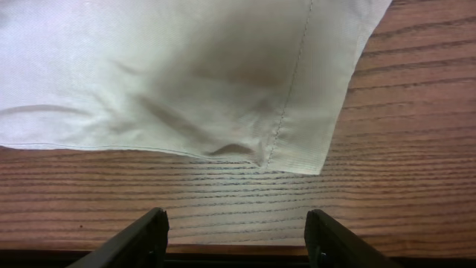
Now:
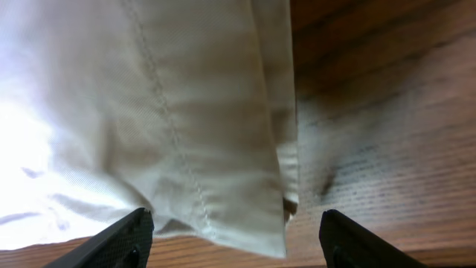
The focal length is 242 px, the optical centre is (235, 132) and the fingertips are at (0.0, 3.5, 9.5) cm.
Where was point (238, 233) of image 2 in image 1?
[295, 150]
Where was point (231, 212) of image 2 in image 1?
[296, 136]
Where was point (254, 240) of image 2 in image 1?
[305, 156]
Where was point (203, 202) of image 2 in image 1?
[280, 125]
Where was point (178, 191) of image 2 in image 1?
[268, 112]
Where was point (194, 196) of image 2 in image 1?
[276, 119]
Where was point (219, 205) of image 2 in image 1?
[290, 129]
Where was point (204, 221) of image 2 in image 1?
[273, 139]
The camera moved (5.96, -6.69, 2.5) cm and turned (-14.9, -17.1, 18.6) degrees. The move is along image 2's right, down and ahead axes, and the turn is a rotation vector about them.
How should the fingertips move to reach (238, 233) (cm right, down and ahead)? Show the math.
Same point in image 1: (295, 150)
Lens distortion: small
Corrected for the turn = (295, 150) rotated by (14.9, 17.1, -18.6) degrees = (375, 49)
Disparity in y = 49 - 233 = -184 px
Pixels from centre = 49 - 132 = -83 px
Depth = (focal length × move down - pixels from centre × move ahead) / disparity = (242 × (-6.69) - (-83) × 2.5) / (-184) = (-1618.98 - (-207.5)) / (-184) = -1411.48 / (-184) = 7.7 cm
Right of the camera = (x - centre x) × depth / focal length = (238 - 235) × 7.7 / 242 = 0.1 cm
Down from the camera = (y - centre y) × depth / focal length = (233 - 132) × 7.7 / 242 = 3.2 cm
Offset = (right, down, depth) - fingertips = (0.1, 3.2, 7.7) - (0.0, 3.5, 9.5) = (0.1, -0.3, -1.8) cm
Between the fingers? maybe
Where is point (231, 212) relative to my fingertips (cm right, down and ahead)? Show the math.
Same point in image 1: (296, 136)
Lens distortion: small
Corrected for the turn = (296, 136) rotated by (14.9, 17.1, -18.6) degrees = (372, 32)
Disparity in y = 32 - 212 = -180 px
Pixels from centre = 32 - 132 = -100 px
Depth = (focal length × move down - pixels from centre × move ahead) / disparity = (242 × (-6.69) - (-100) × 2.5) / (-180) = (-1618.98 - (-250)) / (-180) = -1368.98 / (-180) = 7.6 cm
Right of the camera = (x - centre x) × depth / focal length = (231 - 235) × 7.6 / 242 = -0.1 cm
Down from the camera = (y - centre y) × depth / focal length = (212 - 132) × 7.6 / 242 = 2.5 cm
Offset = (right, down, depth) - fingertips = (-0.1, 2.5, 7.6) - (0.0, 3.5, 9.5) = (-0.1, -1.0, -1.9) cm
Between the fingers? maybe
